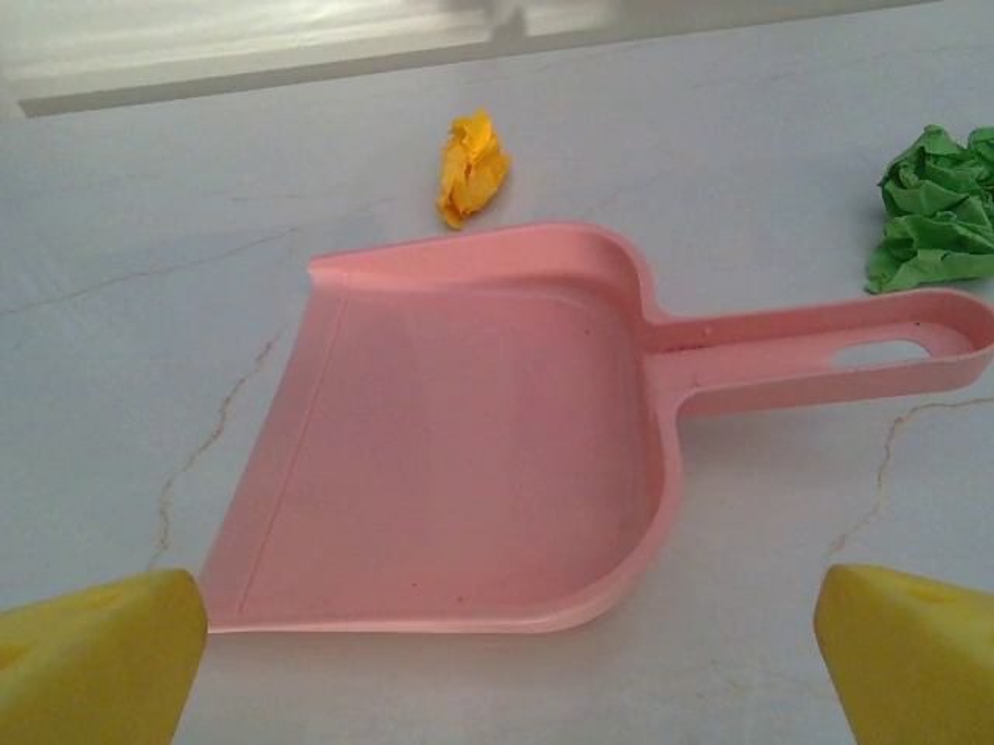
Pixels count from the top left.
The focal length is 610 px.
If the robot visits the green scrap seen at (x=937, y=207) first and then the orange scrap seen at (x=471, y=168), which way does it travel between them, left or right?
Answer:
left
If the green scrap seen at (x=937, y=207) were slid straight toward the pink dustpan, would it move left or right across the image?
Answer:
left
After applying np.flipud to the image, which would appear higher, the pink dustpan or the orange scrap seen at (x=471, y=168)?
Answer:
the pink dustpan
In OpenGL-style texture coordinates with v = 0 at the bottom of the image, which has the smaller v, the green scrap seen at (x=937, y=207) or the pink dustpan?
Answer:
the pink dustpan
